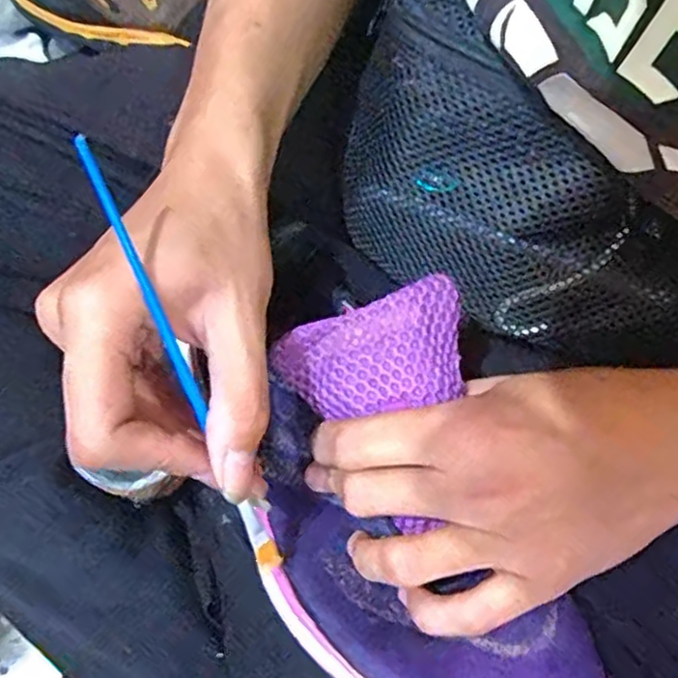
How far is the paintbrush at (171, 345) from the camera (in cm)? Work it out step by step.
Opposite edges: (85, 139), (275, 568)
Physical size across the view ≈ 15.9 cm
Size in the image = √((275 − 85)² + (568 − 139)²) = 469 px
Focal length ≈ 650 px
Distance = focal length × physical size / size in the image = 650 × 15.9 / 469 = 22.0 cm
